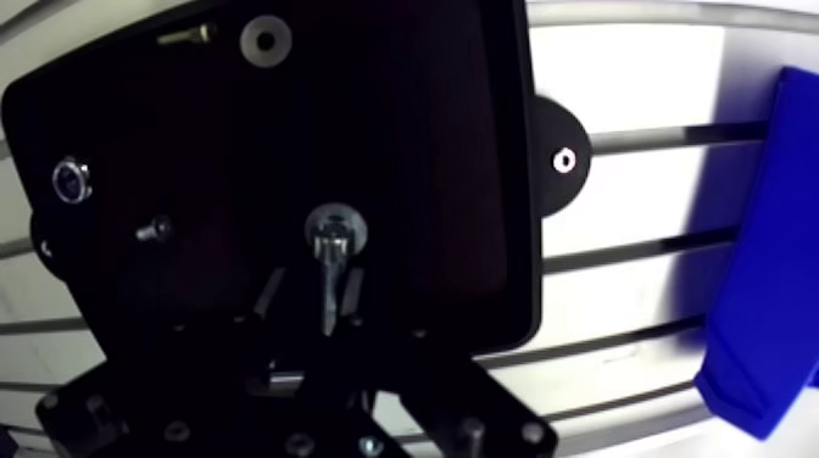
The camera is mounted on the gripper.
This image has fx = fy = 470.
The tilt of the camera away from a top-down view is 27°.
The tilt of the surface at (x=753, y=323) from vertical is 4°.
